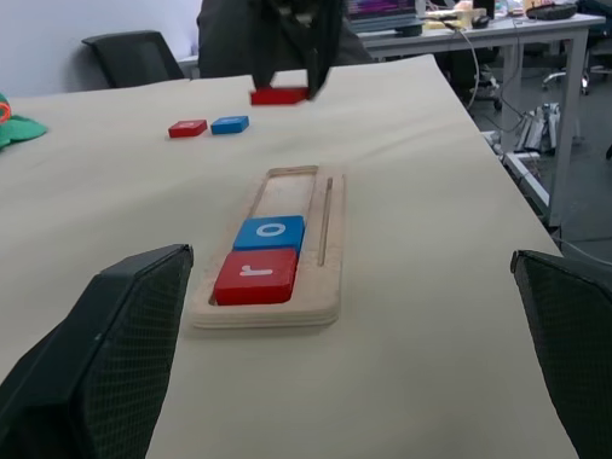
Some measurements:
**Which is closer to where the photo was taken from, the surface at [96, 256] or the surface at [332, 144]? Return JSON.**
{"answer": "surface at [96, 256]"}

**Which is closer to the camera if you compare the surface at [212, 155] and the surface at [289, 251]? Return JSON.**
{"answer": "surface at [289, 251]"}

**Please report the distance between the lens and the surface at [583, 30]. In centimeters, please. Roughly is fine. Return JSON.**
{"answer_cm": 132}

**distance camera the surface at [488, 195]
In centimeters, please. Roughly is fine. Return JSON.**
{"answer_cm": 27}

